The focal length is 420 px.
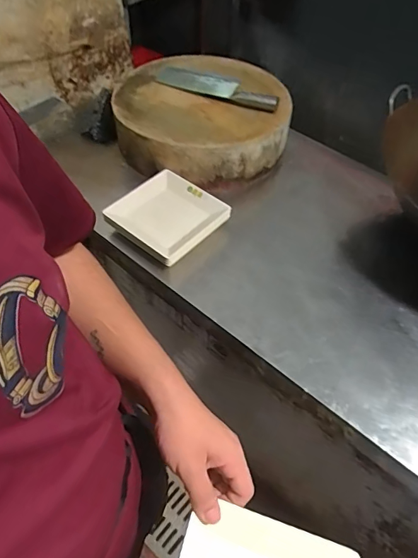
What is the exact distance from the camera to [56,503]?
11.36 inches

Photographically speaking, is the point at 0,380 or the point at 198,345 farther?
the point at 198,345

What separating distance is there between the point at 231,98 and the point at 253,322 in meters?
0.582

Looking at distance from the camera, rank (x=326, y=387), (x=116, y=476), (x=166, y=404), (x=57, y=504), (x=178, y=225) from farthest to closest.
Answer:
(x=178, y=225), (x=326, y=387), (x=166, y=404), (x=116, y=476), (x=57, y=504)

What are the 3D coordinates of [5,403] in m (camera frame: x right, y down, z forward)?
(-0.116, 0.071, 0.241)

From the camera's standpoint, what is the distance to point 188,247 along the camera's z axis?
33.08 inches

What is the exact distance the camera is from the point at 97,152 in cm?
105.7

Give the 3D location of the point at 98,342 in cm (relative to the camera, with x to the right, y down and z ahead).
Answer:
(-11.5, 6.6, 43.7)

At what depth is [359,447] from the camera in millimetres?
661

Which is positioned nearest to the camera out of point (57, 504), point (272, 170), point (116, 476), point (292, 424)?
point (57, 504)

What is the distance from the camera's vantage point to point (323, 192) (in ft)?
3.335

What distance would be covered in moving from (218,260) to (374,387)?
0.365 m

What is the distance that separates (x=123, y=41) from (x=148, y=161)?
517 mm

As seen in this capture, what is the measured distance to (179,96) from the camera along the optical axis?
3.475ft

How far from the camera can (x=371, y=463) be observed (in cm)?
67.4

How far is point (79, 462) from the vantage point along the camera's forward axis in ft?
1.007

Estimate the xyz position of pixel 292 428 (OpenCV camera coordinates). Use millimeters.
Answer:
(159, 282, 789)

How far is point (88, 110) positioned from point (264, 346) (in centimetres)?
80.9

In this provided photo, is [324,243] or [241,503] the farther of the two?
[324,243]

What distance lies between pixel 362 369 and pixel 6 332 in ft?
1.982

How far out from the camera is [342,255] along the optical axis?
0.865 meters

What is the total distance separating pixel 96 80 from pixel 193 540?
3.943 feet
